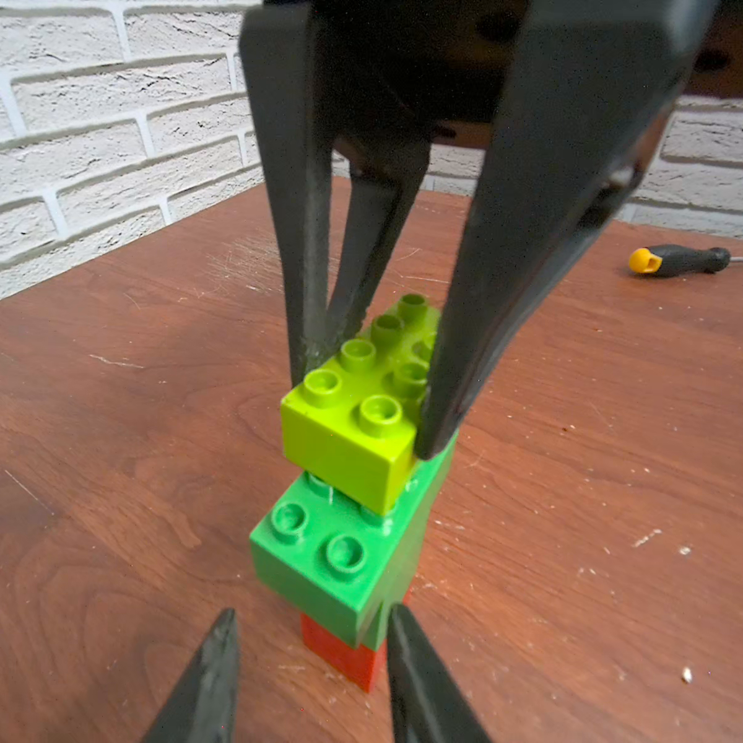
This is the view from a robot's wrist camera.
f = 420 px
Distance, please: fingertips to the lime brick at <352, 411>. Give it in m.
0.045 m.
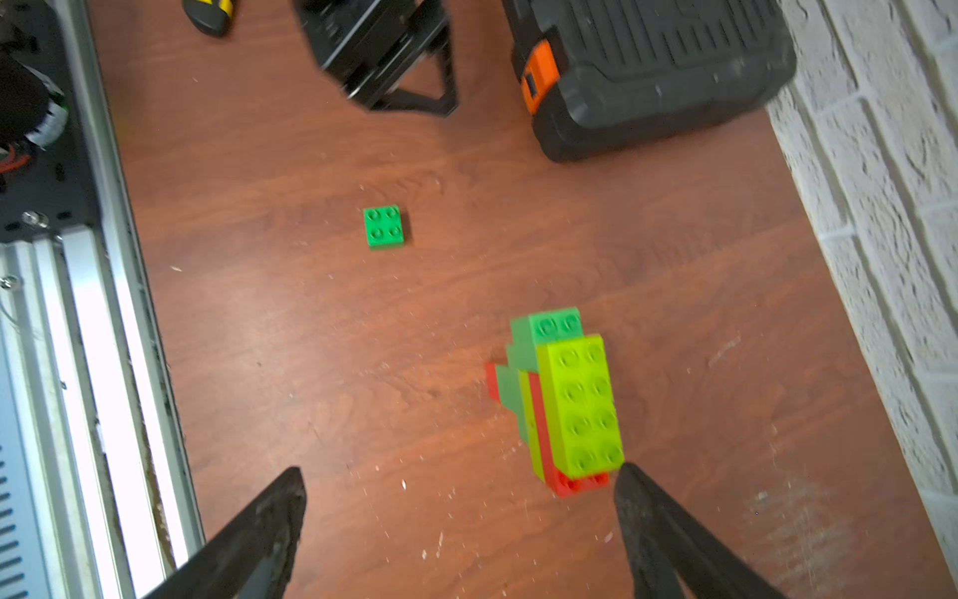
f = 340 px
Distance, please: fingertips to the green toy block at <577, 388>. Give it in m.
0.100 m.
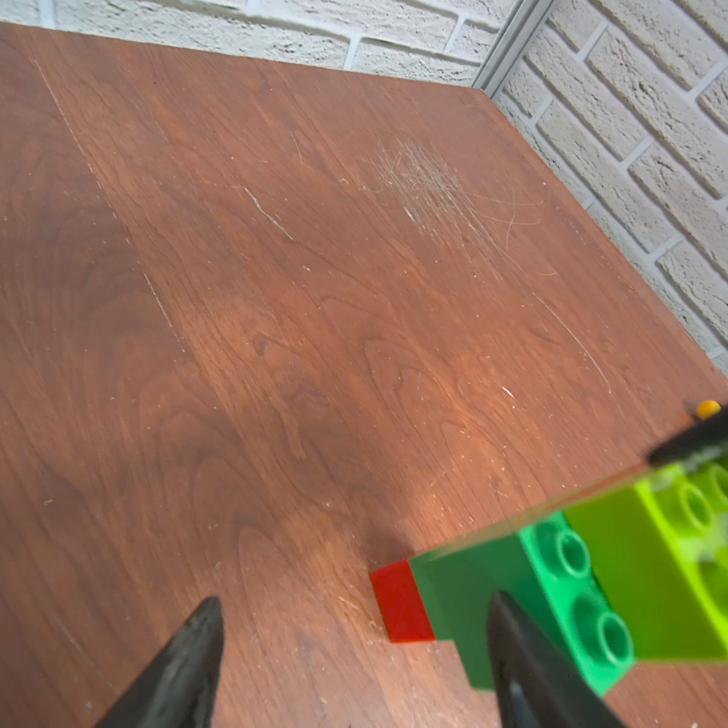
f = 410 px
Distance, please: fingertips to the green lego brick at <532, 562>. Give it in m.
0.041 m.
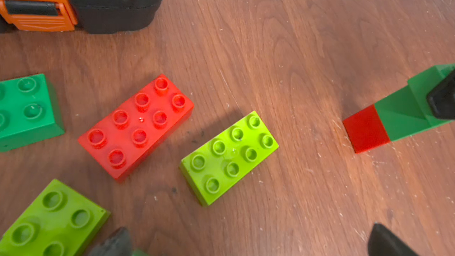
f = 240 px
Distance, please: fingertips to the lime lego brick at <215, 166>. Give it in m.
0.068 m.
